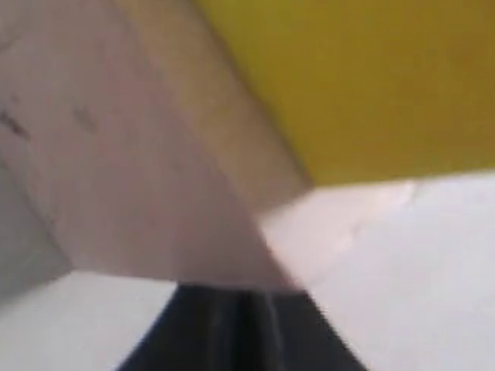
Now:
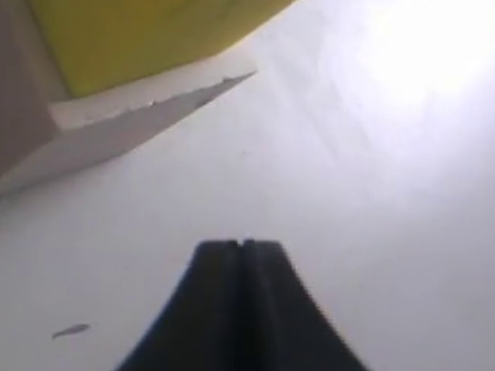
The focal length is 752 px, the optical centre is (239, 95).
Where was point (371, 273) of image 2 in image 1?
out of view
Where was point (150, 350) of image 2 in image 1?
on the gripper
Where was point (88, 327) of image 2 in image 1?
out of view
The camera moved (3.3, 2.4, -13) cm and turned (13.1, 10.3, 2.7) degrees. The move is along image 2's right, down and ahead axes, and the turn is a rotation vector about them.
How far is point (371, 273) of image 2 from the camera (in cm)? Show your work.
Match in image 1: out of view, so can't triangulate
Depth ≈ 36.9 cm
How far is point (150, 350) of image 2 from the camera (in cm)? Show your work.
Match in image 1: it moves with the camera, so can't triangulate
Depth ≈ 8.3 cm
